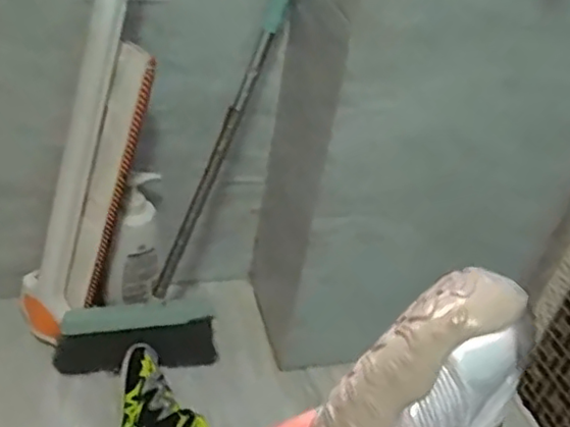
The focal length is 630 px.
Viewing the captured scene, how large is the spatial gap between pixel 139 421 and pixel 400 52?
0.556 meters

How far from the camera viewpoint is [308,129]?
2.800ft

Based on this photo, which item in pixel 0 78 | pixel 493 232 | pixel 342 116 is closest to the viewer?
pixel 342 116

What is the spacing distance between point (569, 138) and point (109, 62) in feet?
1.940

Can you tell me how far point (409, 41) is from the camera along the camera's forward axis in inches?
27.62

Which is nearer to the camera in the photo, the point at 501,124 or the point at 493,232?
the point at 501,124

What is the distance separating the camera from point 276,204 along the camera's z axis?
1016 mm

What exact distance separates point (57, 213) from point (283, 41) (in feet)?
1.337

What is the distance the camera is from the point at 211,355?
99.0 cm

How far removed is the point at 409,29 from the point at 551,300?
48.0 cm

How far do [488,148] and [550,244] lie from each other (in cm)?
20.2

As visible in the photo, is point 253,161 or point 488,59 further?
point 253,161

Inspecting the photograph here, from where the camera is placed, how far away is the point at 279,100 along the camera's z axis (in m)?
0.932

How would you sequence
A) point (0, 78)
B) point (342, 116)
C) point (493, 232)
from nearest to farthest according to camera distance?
point (342, 116) → point (0, 78) → point (493, 232)

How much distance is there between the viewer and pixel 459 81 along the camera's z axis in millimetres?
761

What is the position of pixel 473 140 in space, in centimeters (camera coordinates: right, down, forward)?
(23.2, -9.2, 82.6)

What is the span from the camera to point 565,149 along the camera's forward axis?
868 mm

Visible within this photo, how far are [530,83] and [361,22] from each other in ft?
0.819

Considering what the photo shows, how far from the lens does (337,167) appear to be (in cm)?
78.8

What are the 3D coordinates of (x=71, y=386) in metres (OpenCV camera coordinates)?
(-0.318, 0.260, 0.912)

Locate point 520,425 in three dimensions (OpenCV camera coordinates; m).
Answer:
(0.345, 0.315, 1.004)

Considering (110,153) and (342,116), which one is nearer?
(342,116)

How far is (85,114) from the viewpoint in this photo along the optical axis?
2.619ft
